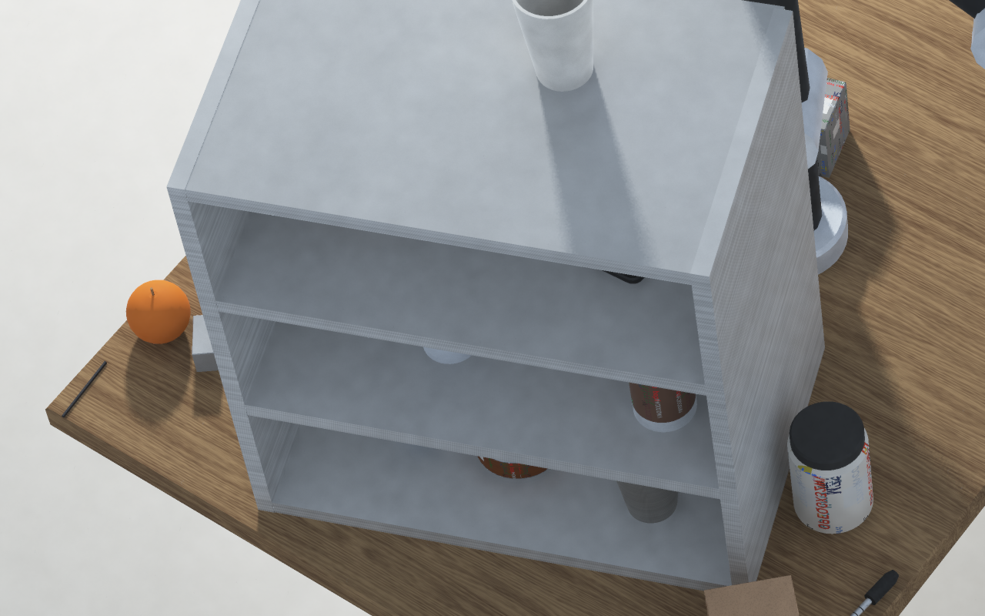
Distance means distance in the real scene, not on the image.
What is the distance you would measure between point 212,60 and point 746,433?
172.0 centimetres

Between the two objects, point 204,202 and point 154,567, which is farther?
point 154,567

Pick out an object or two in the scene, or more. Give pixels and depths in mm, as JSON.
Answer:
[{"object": "plug", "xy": [877, 591], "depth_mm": 4136}]

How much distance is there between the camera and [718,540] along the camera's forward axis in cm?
418.3

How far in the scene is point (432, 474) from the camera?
4260 millimetres

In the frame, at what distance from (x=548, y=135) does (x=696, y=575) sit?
0.51 metres

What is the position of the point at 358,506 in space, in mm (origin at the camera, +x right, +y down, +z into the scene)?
(-123, 183, 4249)

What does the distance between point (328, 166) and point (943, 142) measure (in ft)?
2.65

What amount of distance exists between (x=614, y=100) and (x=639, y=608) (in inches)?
21.11

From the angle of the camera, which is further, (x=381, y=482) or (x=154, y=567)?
(x=154, y=567)

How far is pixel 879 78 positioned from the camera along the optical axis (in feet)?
14.73

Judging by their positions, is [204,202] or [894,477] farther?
[894,477]

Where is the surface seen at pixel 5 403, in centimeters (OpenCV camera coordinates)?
(-56.4, 11.1, 532.4)

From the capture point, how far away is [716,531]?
13.742 feet

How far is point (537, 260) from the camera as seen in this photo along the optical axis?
13.083 feet

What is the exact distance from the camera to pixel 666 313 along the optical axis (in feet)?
12.93

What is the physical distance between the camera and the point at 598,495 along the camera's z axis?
422.6 cm

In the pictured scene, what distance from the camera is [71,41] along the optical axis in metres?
5.63
